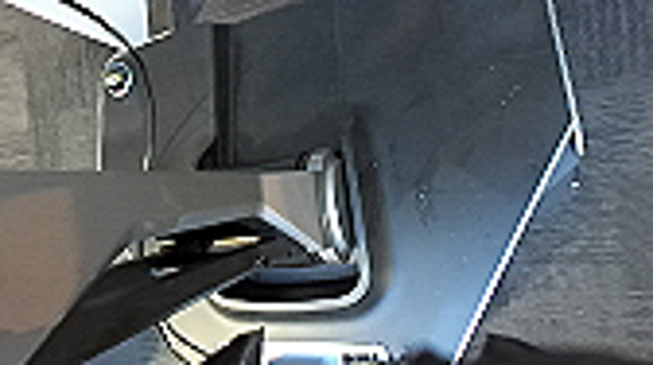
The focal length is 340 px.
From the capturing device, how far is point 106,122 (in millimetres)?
554

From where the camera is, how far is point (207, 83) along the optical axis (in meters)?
0.494

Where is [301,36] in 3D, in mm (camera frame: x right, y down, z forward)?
(-23, -216, 492)

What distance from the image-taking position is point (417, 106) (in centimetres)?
38.9

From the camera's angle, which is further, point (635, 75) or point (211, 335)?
point (635, 75)

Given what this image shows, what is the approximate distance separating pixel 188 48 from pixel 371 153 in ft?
1.081

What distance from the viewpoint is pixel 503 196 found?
351mm

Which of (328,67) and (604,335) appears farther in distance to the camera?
(604,335)

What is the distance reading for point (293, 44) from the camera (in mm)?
494

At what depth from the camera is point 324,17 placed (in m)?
0.484

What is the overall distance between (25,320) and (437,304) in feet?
1.143

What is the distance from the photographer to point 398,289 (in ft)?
1.236

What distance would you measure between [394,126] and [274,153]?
169 millimetres

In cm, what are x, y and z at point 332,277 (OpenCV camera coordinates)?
(2.0, 11.9, 43.8)

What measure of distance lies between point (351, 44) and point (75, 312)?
1.296 ft

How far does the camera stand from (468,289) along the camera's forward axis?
0.354 metres

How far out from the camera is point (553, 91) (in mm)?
344

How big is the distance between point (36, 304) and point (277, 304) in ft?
1.013

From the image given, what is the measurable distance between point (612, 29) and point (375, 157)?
50.3cm

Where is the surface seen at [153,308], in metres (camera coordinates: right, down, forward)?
(-0.078, 0.059, 0.161)

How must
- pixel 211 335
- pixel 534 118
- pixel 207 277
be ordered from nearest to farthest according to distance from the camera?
pixel 207 277
pixel 534 118
pixel 211 335

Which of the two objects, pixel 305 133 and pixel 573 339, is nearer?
pixel 305 133

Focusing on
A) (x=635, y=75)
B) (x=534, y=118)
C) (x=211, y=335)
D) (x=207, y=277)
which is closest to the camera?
(x=207, y=277)
